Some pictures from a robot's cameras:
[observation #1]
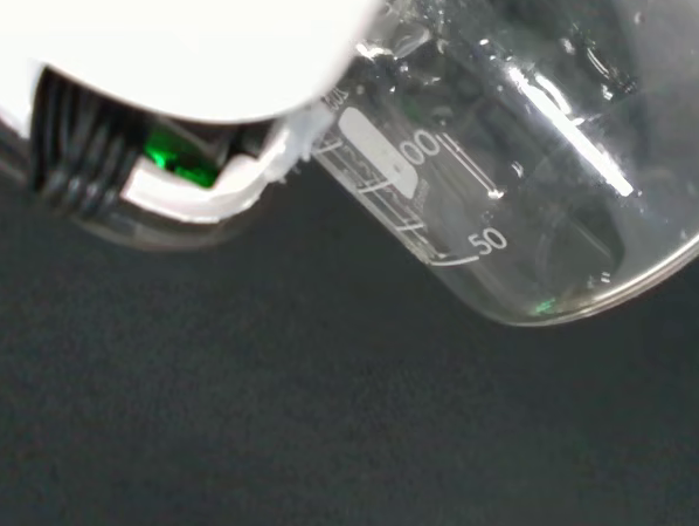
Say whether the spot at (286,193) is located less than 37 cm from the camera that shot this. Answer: Yes
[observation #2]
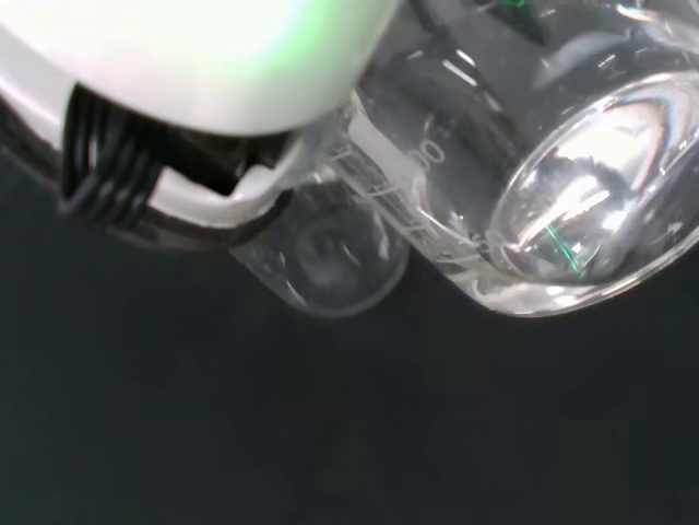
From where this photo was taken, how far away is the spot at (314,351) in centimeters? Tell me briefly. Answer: Somewhere near 27.2 cm.
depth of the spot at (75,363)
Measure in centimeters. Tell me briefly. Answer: The camera is 31.2 cm from the spot at (75,363).
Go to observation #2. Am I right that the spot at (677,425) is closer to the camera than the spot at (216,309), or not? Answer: Yes
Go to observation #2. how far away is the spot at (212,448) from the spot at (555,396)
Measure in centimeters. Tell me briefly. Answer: Straight line: 13.5 cm.
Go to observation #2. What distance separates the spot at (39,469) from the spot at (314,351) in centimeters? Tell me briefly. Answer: 13.4 cm or so.
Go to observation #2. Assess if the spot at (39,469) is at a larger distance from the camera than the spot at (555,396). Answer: Yes
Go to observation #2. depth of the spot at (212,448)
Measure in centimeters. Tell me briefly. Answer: Approximately 27.0 cm.
